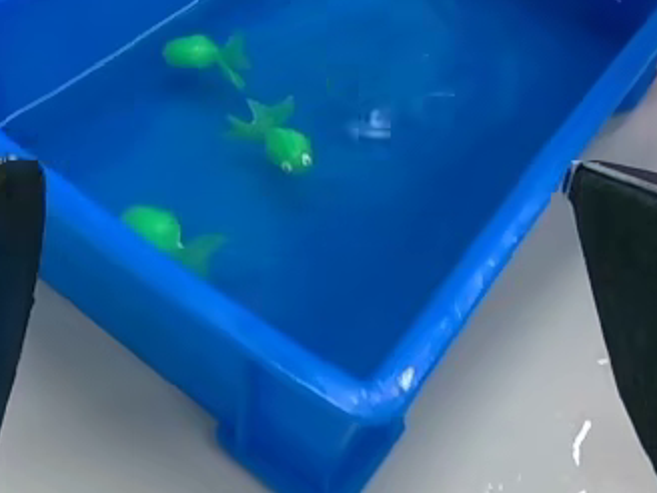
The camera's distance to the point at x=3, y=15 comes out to 9.7 inches.
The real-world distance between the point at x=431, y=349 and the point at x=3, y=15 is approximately 6.9 inches.
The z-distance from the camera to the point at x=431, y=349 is 7.4 inches.
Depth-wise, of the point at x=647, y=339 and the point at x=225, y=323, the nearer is the point at x=647, y=339.
